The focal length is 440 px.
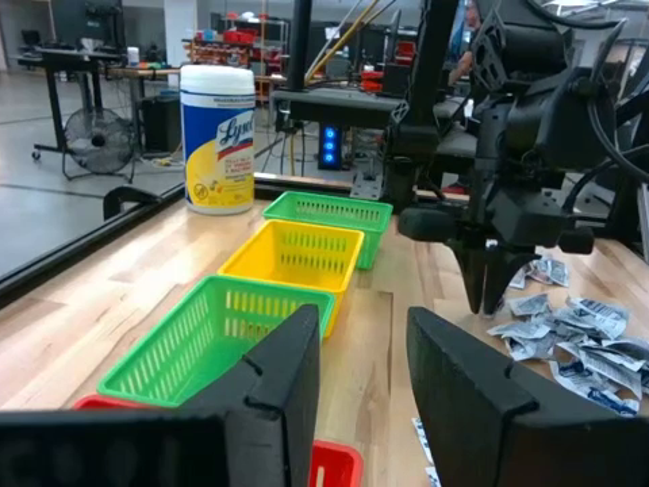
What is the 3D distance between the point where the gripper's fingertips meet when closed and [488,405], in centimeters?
4.7

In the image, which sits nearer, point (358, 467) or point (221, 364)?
point (358, 467)

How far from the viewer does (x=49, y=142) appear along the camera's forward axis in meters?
3.743

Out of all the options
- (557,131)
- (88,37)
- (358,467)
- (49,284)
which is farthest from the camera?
(88,37)

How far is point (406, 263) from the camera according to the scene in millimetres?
573

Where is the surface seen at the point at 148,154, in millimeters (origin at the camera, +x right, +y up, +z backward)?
(-1400, 703, -3481)

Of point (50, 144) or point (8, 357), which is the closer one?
point (8, 357)

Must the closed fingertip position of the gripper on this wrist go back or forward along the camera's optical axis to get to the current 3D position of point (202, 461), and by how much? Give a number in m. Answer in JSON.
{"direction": "back", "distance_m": 0.073}

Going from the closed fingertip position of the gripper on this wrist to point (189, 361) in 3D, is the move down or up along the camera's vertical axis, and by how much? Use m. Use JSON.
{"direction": "down", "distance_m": 0.072}

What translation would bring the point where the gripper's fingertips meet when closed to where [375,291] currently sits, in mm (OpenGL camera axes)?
(47, -34, -388)

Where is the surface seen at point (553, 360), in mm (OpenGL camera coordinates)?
(208, -106, -393)

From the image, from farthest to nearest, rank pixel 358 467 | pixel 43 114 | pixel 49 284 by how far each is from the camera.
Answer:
pixel 43 114, pixel 49 284, pixel 358 467

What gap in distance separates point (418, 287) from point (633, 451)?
18.95 inches

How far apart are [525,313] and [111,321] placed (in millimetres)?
414

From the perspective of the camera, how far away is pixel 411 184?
730mm

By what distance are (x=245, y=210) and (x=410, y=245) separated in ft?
0.881

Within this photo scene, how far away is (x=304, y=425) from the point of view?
7.9 centimetres

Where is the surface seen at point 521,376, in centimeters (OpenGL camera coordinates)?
(3.2, -2.1, -7.0)

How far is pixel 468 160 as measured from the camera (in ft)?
3.162

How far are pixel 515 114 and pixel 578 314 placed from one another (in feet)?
0.751

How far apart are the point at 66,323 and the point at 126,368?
0.171 metres

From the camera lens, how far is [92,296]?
1.446 feet

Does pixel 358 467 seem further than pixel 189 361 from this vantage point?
No

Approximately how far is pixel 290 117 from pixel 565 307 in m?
0.860

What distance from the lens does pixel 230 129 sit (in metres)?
0.631

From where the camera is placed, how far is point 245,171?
26.89 inches

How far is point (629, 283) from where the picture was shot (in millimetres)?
564
